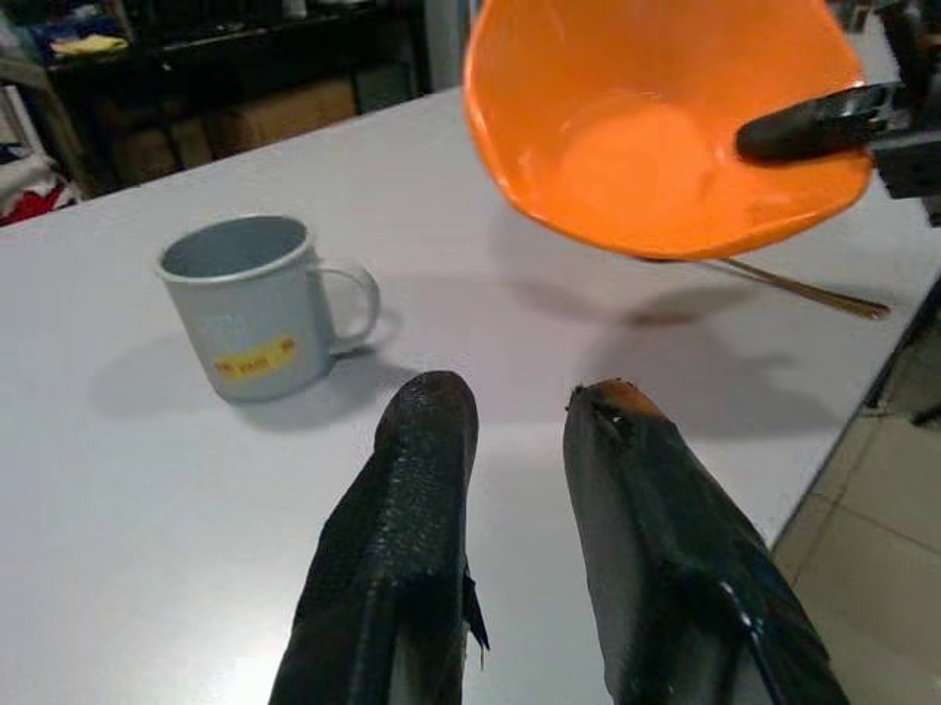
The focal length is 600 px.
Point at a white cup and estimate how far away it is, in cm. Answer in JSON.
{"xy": [243, 275], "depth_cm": 28.2}
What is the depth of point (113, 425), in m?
0.339
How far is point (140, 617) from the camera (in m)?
0.244
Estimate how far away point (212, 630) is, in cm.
23.7
